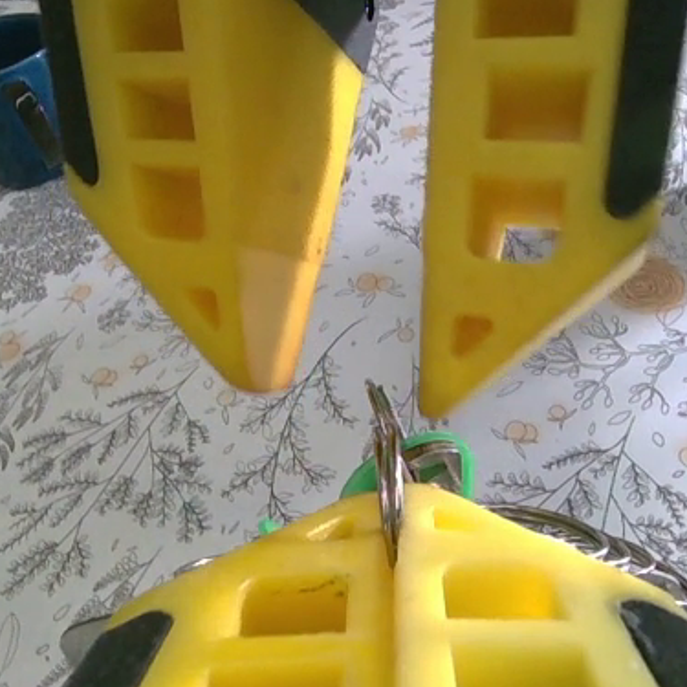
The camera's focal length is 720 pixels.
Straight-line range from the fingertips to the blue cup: 43.5 cm.
